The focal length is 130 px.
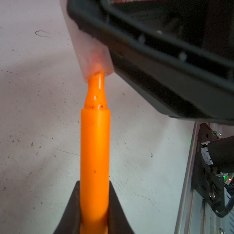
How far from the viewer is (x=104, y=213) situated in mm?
63

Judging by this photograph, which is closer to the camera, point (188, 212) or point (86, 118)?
point (86, 118)

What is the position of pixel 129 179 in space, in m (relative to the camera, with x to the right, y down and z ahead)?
(0.017, 0.086, 0.202)

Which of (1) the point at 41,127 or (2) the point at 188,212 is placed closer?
(1) the point at 41,127

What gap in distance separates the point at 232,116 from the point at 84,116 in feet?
0.192

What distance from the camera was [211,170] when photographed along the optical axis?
12.24 inches

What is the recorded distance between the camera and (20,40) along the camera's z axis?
19.0 cm

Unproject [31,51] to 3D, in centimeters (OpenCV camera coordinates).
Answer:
(-14.3, -10.2, 19.4)

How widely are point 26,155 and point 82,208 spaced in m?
0.112

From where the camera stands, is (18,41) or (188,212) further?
(188,212)

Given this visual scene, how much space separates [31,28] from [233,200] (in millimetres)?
470

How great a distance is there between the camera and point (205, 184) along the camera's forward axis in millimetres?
285

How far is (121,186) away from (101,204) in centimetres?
13.8

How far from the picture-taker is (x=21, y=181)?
121 millimetres

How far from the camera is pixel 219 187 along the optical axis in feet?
0.985

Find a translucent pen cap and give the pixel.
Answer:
(92, 56)

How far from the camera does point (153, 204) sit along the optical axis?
208 millimetres

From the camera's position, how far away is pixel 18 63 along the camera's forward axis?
0.172 meters
